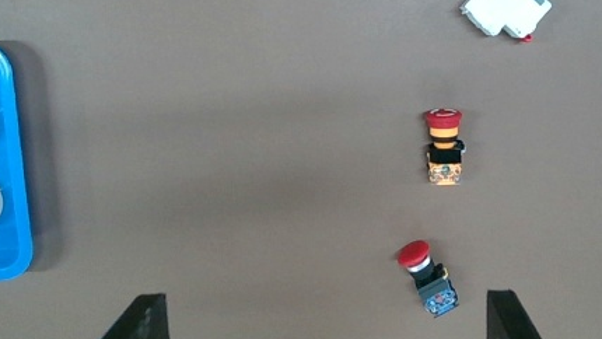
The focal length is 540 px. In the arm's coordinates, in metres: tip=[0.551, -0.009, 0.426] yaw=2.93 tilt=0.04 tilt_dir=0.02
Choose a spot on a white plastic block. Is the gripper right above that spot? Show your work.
White plastic block: pixel (510, 4)
Spot straight below the gripper: (366, 109)
Offset right in the image ≈ 0.146 m
Offset up in the image ≈ 0.109 m
Image right, in the arm's axes = (cos(yaw), sin(yaw)) = (cos(2.93), sin(2.93)) = (-0.978, 0.210)
Image up, in the arm's axes = (-sin(yaw), cos(yaw)) = (-0.210, -0.978)
Move = offset right × image right + offset up × image up = 0.146 × (-0.978, 0.210) + 0.109 × (-0.210, -0.978) = (-0.166, -0.076) m
Target = tip + move = (0.551, -0.009) + (-0.166, -0.076) = (0.385, -0.085) m
Distance to move = √((-0.166)² + (-0.076)²) = 0.183 m
Lined up (within 0.02 m)? 0.183 ≥ 0.02, so no
